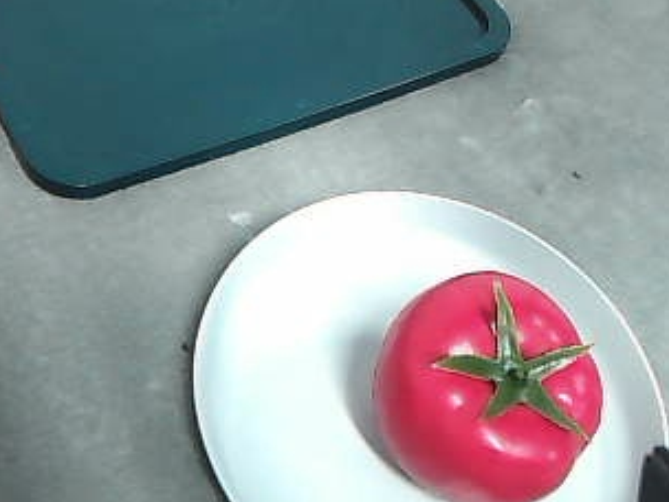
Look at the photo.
Compute the depth difference, pixel (82, 29) minus the plate @ (293, 373). Give it in cm. No need to be exact. Tell me briefly. -> 7 centimetres behind.
Pixel (192, 113) to the plate @ (293, 373), how far, in cm? No need to be exact. Tell me briefly. -> About 14 centimetres.
Distance of pixel (115, 42) from camera < 20 centimetres? -> no
Can you tell if pixel (106, 278) is more than 70 centimetres away from the camera? -> no
Between pixel (106, 278) and pixel (344, 300), what's the distance, in cm? No need to be exact. Tell me briefly. -> I get 10 centimetres.
